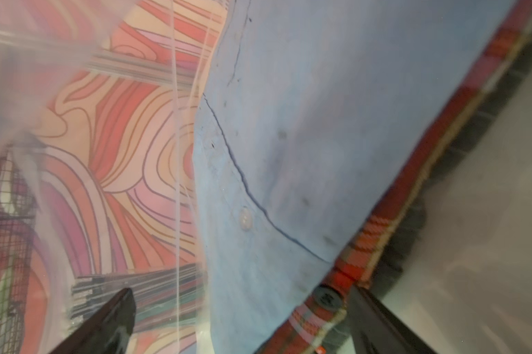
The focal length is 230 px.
Prompt: Which image direction, right or left, takes a centred tool away from the red plaid cloth at (x=347, y=269)?
Response: Left.

Prompt: Sorting the image centre and the red plaid cloth at (x=347, y=269) by x descending, which comes first, the object or the centre?
Response: The object.

